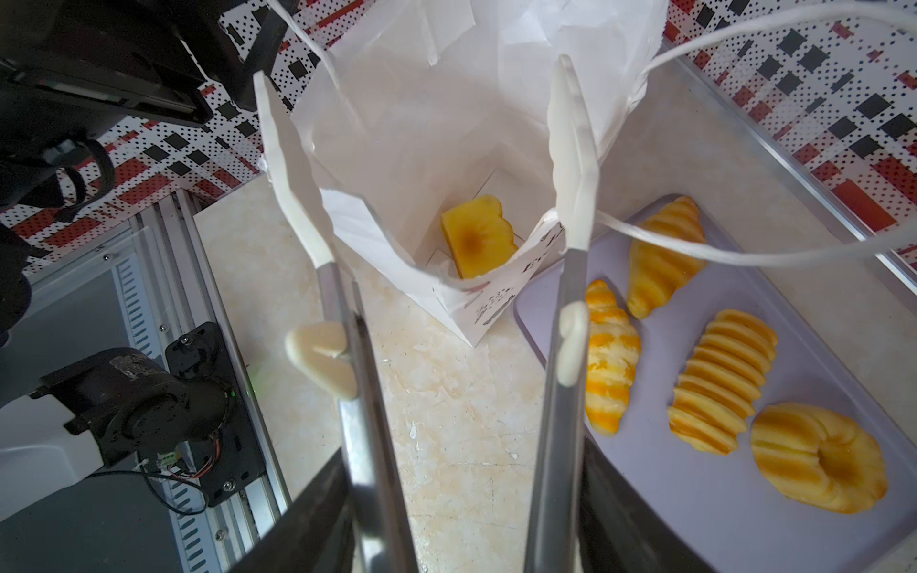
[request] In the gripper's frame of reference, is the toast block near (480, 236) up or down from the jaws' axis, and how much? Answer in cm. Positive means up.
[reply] -3.0
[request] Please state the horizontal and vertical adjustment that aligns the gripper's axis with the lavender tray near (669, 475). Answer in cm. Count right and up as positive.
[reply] [21.6, -23.4]
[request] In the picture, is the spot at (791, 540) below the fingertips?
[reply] yes
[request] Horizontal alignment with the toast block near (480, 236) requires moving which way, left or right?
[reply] right
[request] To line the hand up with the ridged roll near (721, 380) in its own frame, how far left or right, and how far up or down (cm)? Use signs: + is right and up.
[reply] [26.1, -14.0]
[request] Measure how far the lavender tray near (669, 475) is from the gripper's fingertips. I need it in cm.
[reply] 35.5
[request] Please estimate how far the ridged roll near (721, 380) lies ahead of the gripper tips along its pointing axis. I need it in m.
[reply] 0.189
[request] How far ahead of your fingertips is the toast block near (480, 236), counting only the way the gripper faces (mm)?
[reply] 280
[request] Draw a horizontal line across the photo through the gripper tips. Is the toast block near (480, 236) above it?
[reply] yes
